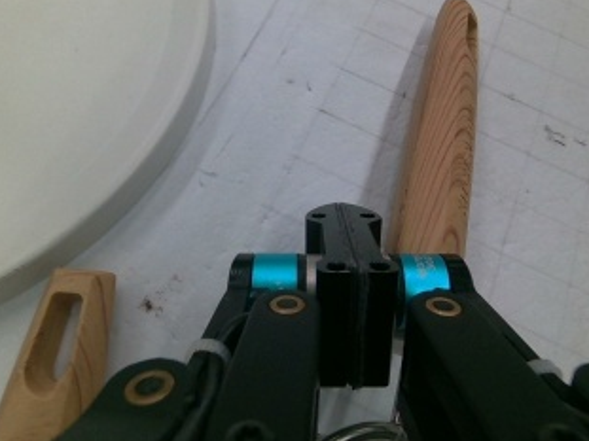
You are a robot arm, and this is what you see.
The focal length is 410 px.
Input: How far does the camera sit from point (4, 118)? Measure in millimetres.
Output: About 114 mm.
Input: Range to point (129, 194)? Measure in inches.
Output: About 4.6 in.
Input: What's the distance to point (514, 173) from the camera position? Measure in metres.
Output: About 0.138 m.
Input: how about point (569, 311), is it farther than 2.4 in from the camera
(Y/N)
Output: Y.
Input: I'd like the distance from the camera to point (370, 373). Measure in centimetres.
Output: About 7.9 cm.
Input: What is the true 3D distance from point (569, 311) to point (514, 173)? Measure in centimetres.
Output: About 4.7 cm.
